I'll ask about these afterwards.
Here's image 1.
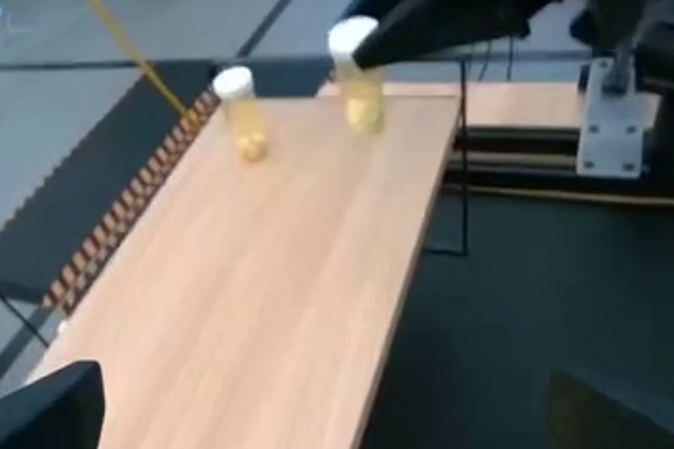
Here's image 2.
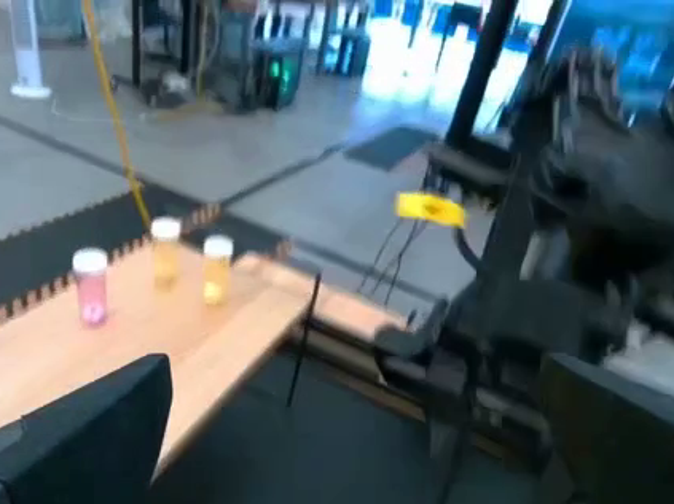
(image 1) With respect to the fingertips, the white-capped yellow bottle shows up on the left side of the frame.
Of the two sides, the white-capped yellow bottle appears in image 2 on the left.
